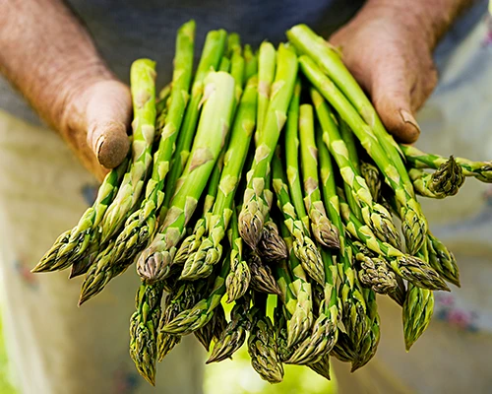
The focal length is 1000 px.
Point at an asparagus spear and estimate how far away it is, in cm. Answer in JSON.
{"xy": [162, 157], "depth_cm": 66.2}
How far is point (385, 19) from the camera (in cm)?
81.4
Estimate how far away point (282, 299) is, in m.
0.62
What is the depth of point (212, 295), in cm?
62.0
